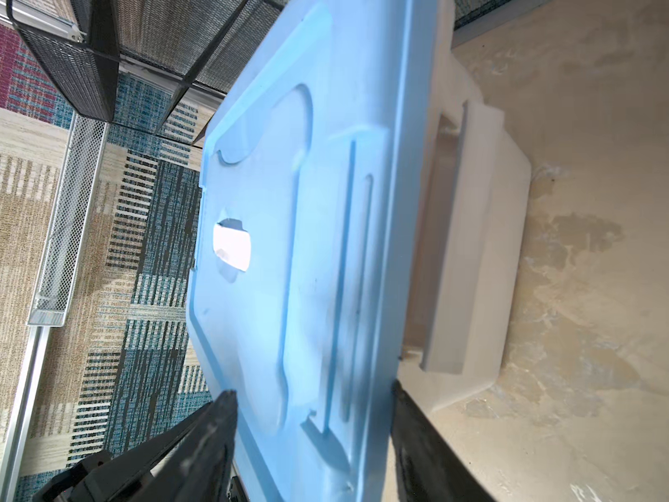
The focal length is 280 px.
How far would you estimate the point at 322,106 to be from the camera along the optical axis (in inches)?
4.49

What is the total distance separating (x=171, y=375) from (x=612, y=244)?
2.747 feet

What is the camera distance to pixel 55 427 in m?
0.572

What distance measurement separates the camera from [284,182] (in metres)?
0.145

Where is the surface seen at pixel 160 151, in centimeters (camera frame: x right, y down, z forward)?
(-40.3, -21.5, 62.0)

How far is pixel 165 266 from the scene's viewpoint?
65.7 centimetres

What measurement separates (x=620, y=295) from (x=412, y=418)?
19.4 cm

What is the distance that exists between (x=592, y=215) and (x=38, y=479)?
101.5 centimetres

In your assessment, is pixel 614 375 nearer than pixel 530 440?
Yes

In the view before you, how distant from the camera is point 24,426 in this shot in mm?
522

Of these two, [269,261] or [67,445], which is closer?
[269,261]

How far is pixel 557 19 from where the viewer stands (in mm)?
249

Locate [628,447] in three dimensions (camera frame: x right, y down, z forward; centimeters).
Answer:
(17.0, 10.7, 17.9)

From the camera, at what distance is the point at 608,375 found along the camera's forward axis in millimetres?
190

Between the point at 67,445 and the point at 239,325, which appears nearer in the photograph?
the point at 239,325

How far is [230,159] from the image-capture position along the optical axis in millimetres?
235

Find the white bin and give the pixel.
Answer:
(481, 226)

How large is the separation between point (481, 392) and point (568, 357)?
0.070m
